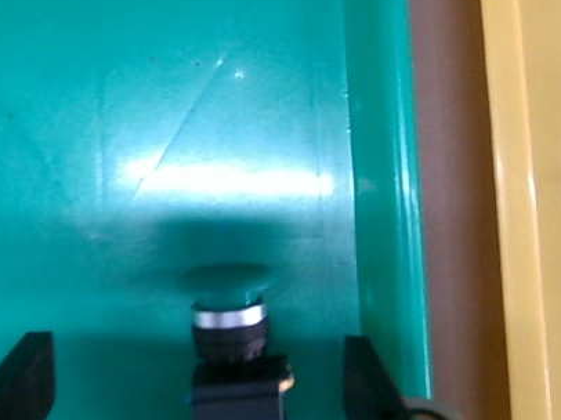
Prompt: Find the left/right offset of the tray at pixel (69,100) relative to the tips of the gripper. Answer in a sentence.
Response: It comes to 6.1 cm left.

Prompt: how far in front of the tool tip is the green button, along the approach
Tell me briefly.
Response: 2.6 cm.

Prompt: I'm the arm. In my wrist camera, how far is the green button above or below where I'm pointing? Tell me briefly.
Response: Estimate: 2.3 cm down.

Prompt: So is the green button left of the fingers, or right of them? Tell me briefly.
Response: Right!

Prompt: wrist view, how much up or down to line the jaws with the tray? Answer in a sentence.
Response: It's 7.7 cm up.

